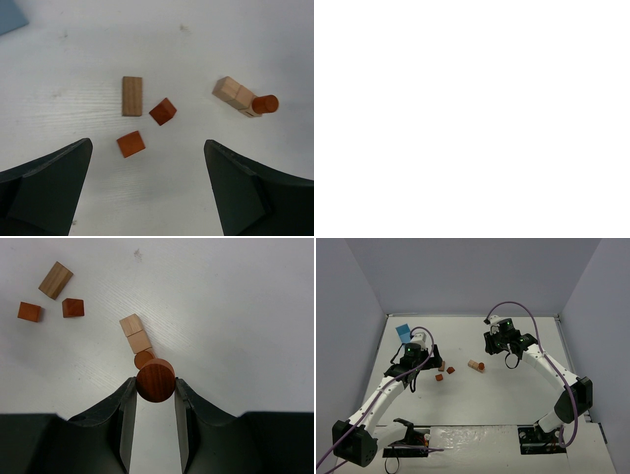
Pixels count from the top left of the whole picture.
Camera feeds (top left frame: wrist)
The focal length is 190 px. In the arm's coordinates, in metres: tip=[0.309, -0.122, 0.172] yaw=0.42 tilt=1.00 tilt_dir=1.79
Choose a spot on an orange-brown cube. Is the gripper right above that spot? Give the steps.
Orange-brown cube: at (130, 143)
Going straight down, the gripper lands at: (123, 140)
Gap right in the picture ≈ 0.010 m
Gap up in the picture ≈ -0.005 m
Picture right, in the arm's axes = (cos(yaw), sin(yaw)) = (cos(0.42), sin(0.42)) = (0.913, 0.408)
Picture up, in the arm's axes = (-sin(yaw), cos(yaw)) = (-0.408, 0.913)
Move = gap right × picture right + gap up × picture up = 0.010 × (0.913, 0.408) + (-0.005) × (-0.408, 0.913) = (0.011, 0.000) m
Goal = tip + move = (0.309, -0.122) + (0.011, 0.000) = (0.320, -0.122) m
Length of the move = √(0.011² + 0.000²) = 0.011 m
Lined up (within 0.02 m)? 0.011 < 0.02, so yes
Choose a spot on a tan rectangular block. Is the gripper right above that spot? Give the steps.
Tan rectangular block: at (132, 96)
Going straight down, the gripper lands at: (123, 140)
Gap right in the picture ≈ 0.012 m
Gap up in the picture ≈ 0.066 m
Picture right, in the arm's axes = (cos(yaw), sin(yaw)) = (cos(0.42), sin(0.42)) = (0.913, 0.408)
Picture up, in the arm's axes = (-sin(yaw), cos(yaw)) = (-0.408, 0.913)
Move = gap right × picture right + gap up × picture up = 0.012 × (0.913, 0.408) + 0.066 × (-0.408, 0.913) = (-0.016, 0.065) m
Goal = tip + move = (0.309, -0.122) + (-0.016, 0.065) = (0.293, -0.057) m
Length of the move = √((-0.016)² + 0.065²) = 0.067 m
Lined up (within 0.02 m)? 0.067 ≥ 0.02, so no
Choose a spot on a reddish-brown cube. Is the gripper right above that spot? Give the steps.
Reddish-brown cube: at (163, 111)
Going straight down, the gripper lands at: (123, 140)
Gap right in the picture ≈ 0.060 m
Gap up in the picture ≈ 0.044 m
Picture right, in the arm's axes = (cos(yaw), sin(yaw)) = (cos(0.42), sin(0.42)) = (0.913, 0.408)
Picture up, in the arm's axes = (-sin(yaw), cos(yaw)) = (-0.408, 0.913)
Move = gap right × picture right + gap up × picture up = 0.060 × (0.913, 0.408) + 0.044 × (-0.408, 0.913) = (0.037, 0.065) m
Goal = tip + move = (0.309, -0.122) + (0.037, 0.065) = (0.346, -0.057) m
Length of the move = √(0.037² + 0.065²) = 0.075 m
Lined up (within 0.02 m)? 0.075 ≥ 0.02, so no
